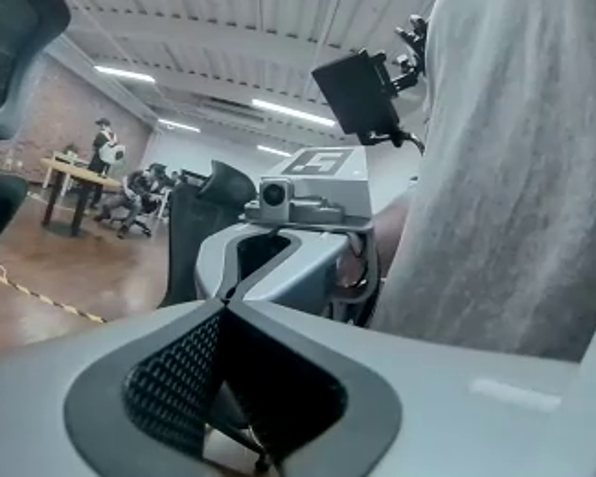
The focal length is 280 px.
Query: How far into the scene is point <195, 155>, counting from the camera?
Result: about 428.7 cm
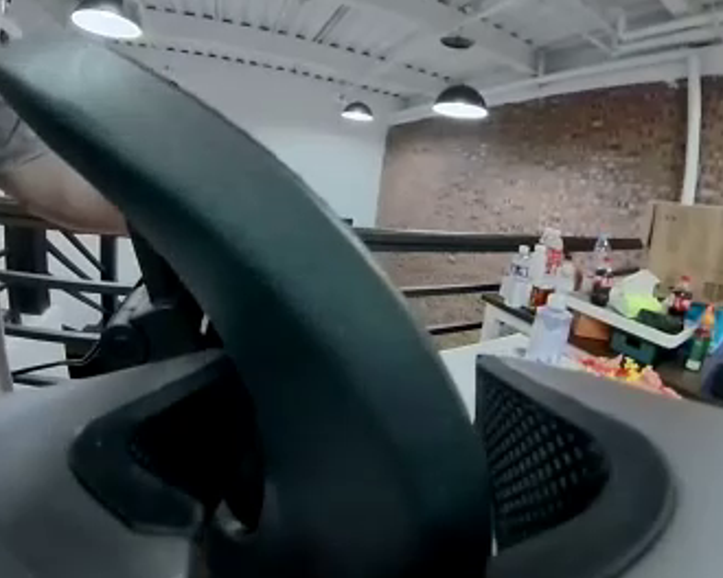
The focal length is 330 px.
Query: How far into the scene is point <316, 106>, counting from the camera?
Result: about 530.6 cm
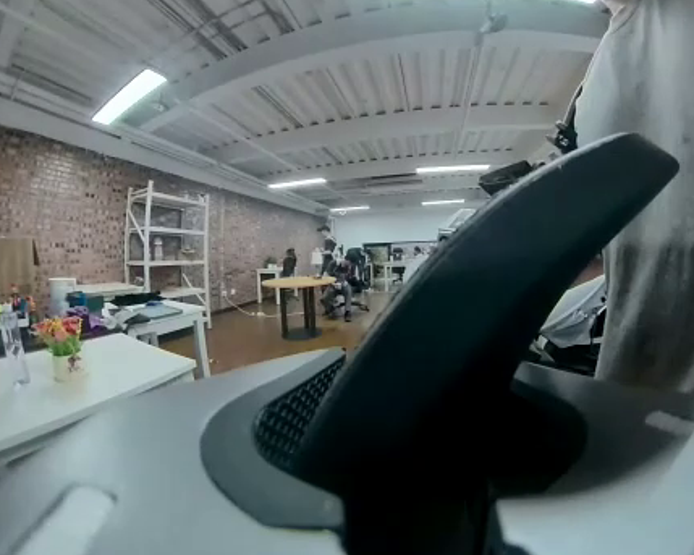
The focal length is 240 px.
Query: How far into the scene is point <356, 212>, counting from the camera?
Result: about 470.0 cm
